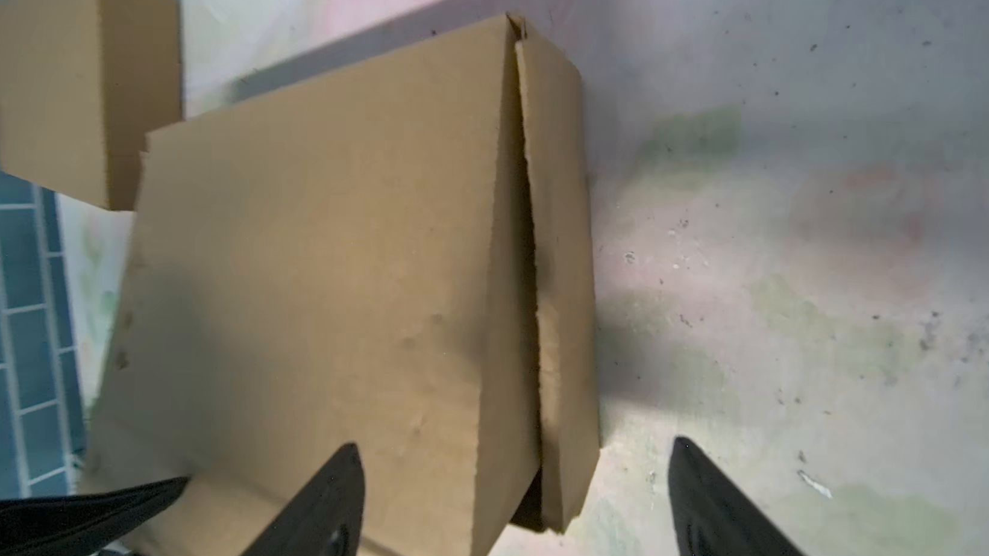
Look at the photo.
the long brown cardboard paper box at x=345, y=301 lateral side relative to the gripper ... left
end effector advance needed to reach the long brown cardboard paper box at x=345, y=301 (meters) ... 0.061
